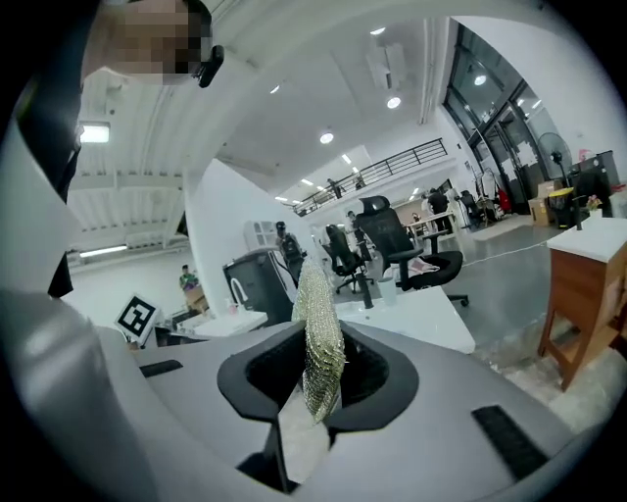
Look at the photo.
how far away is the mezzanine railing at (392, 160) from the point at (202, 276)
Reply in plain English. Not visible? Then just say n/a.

Best guess: 6.22 metres.

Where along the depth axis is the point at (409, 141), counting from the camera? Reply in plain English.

About 4.13 metres from the camera.

